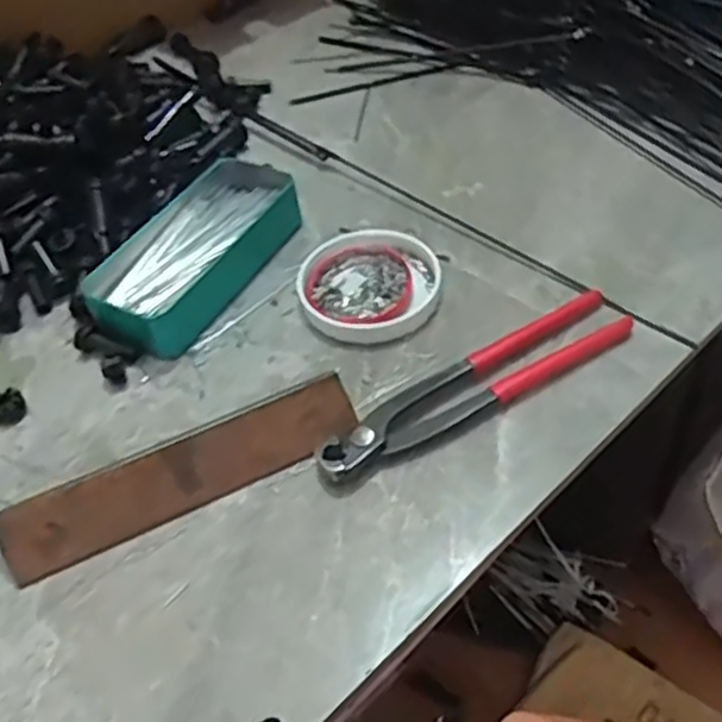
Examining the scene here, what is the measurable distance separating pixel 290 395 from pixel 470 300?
0.141 m

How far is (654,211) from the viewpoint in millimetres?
539

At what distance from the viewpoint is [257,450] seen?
0.419 metres

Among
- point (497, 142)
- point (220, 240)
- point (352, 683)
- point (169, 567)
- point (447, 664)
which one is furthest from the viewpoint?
point (447, 664)

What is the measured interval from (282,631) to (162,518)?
3.51 inches

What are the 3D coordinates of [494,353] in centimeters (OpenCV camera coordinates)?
(7.9, -0.4, 45.6)

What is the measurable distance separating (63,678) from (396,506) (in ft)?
0.551

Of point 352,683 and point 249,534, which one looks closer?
point 352,683

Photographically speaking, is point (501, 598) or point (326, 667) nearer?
point (326, 667)

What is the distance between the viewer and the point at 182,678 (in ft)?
1.180

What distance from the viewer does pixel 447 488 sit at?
40.8 cm

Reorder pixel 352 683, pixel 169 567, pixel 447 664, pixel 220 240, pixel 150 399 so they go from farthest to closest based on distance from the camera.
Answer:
pixel 447 664, pixel 220 240, pixel 150 399, pixel 169 567, pixel 352 683

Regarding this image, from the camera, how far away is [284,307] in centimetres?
50.7

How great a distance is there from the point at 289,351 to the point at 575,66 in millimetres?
367

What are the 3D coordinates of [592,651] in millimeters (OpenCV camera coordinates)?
(324, 404, 1086)

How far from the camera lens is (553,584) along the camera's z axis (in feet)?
3.613

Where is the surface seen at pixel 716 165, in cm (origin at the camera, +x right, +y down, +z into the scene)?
(26.4, -14.5, 55.5)

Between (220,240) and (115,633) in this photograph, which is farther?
(220,240)

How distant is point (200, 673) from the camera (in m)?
0.360

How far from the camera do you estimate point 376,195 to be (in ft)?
1.897

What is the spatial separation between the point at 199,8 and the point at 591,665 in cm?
95.6

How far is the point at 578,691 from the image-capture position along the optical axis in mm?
1045

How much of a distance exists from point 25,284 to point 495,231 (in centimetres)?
32.3
